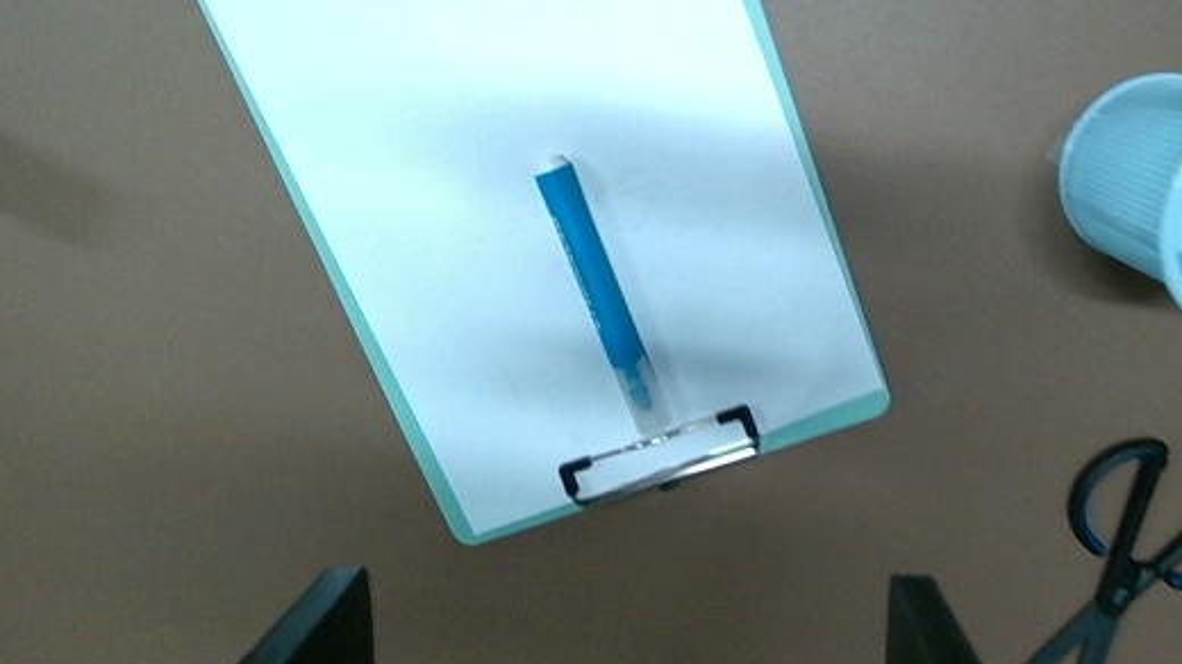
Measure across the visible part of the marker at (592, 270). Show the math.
Actual size ≈ 13.3 cm
Edge pixels: (549, 161), (657, 430)
Size in the image = √((657 - 549)² + (430 - 161)²) = 290 px
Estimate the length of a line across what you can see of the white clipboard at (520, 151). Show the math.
Actual size ≈ 22.1 cm
Edge pixels: (308, 226), (777, 61)
Size in the image = √((777 - 308)² + (226 - 61)²) = 497 px
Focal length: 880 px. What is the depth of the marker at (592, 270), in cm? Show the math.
Distance = focal length · actual size / size in the image = 880 · 13.3 / 290 = 40.4 cm
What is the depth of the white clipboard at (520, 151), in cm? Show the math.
Distance = focal length · actual size / size in the image = 880 · 22.1 / 497 = 39.1 cm
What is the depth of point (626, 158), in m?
0.383
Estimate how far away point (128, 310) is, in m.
0.407
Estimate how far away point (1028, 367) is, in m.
0.405
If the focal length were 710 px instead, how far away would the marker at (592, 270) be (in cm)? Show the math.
Distance = focal length · actual size / size in the image = 710 · 13.3 / 290 = 32.6 cm
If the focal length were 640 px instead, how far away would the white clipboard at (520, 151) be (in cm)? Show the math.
Distance = focal length · actual size / size in the image = 640 · 22.1 / 497 = 28.5 cm
